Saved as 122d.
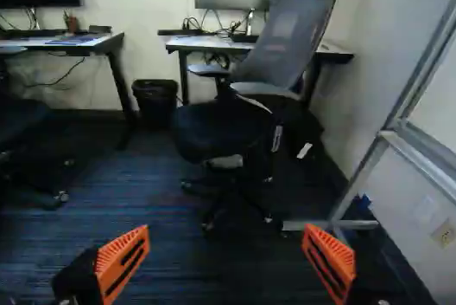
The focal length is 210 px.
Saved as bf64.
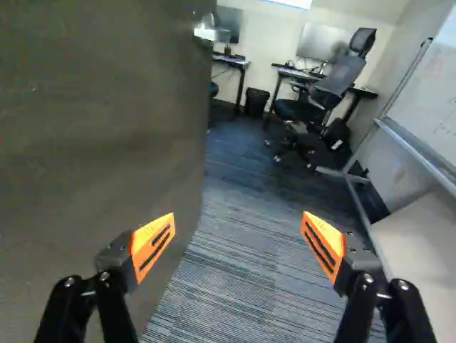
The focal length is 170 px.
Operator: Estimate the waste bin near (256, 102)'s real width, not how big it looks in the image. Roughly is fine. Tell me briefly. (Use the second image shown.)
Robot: The breadth of the waste bin near (256, 102) is about 1 ft.
